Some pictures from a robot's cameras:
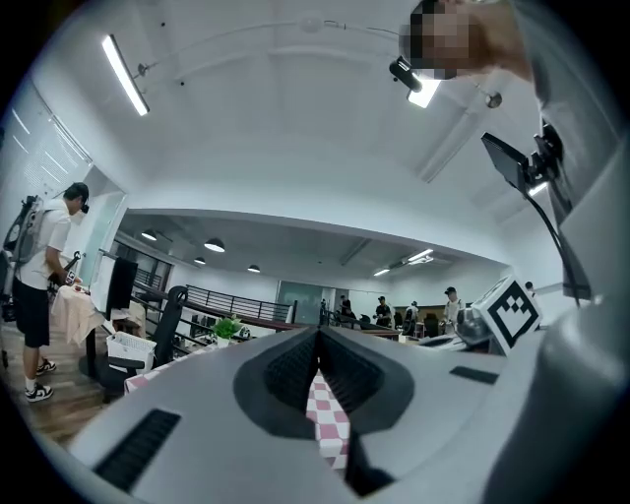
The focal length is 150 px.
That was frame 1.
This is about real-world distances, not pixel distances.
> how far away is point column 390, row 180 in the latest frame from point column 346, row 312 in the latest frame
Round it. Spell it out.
Four hundred ninety centimetres
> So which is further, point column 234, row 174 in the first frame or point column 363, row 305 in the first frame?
Point column 363, row 305 in the first frame
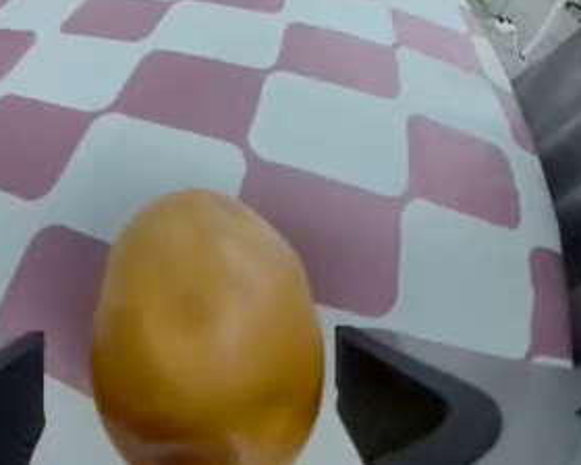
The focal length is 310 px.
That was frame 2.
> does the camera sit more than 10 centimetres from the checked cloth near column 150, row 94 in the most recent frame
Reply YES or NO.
YES
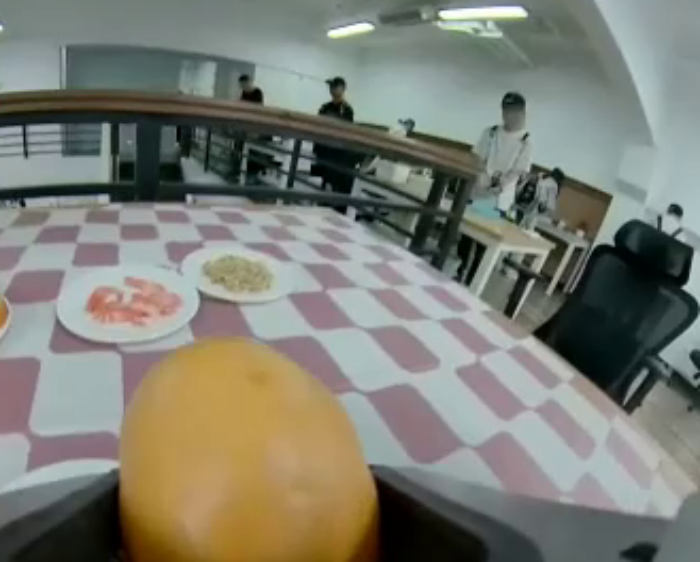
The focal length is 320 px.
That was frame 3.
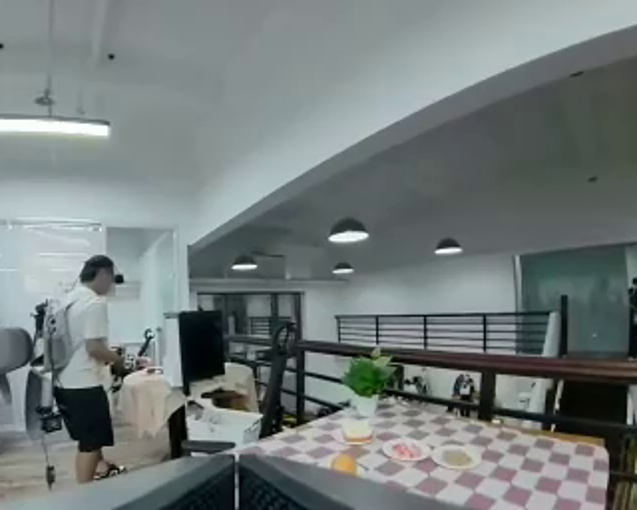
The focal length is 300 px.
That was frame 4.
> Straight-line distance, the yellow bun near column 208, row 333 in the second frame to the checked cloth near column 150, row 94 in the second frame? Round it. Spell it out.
Sixteen centimetres
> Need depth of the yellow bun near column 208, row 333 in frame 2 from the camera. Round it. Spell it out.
Six centimetres
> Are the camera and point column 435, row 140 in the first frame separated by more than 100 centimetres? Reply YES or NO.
YES
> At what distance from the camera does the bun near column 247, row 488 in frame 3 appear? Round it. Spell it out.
Six centimetres
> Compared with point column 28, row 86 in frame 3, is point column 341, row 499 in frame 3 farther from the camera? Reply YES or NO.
NO
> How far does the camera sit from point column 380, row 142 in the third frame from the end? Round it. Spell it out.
Nineteen centimetres
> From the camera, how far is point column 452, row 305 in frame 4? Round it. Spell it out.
Seven hundred three centimetres
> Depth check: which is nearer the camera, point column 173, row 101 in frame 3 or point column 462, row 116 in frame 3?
Point column 173, row 101 in frame 3
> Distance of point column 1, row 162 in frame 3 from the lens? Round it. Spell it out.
Three hundred thirty-six centimetres
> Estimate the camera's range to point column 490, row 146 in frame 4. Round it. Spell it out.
Four hundred fifty-one centimetres
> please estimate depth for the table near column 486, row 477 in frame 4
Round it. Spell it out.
Sixty-seven centimetres
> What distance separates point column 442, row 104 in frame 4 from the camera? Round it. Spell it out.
One hundred forty-four centimetres
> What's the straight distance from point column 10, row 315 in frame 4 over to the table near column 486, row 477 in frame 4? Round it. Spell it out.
Four hundred two centimetres
